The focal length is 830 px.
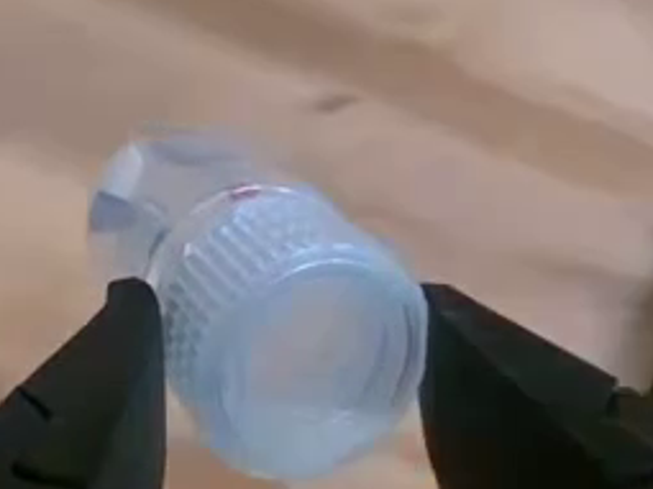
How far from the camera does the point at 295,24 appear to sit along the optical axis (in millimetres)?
191

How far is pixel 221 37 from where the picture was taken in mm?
188

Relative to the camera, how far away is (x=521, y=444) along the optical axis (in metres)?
0.079

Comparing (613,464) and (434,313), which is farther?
(434,313)

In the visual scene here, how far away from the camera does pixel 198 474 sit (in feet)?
0.760

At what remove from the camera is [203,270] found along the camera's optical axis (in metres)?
0.097

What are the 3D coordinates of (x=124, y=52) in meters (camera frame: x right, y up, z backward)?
(-0.047, 0.044, -0.184)

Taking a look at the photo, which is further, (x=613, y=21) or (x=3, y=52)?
(x=613, y=21)

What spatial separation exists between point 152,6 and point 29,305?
0.081 metres

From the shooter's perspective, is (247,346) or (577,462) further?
(247,346)

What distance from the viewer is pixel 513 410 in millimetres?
79

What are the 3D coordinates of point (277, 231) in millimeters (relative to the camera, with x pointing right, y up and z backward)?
(-6, 2, -100)

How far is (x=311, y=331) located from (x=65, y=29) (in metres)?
0.115

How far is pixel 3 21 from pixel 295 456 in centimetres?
12.5

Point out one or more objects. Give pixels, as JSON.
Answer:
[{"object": "small clear pill bottle", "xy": [257, 305]}]

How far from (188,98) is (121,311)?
10.5 cm

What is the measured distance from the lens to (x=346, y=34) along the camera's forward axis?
7.65 inches

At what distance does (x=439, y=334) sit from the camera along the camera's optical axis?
97 mm
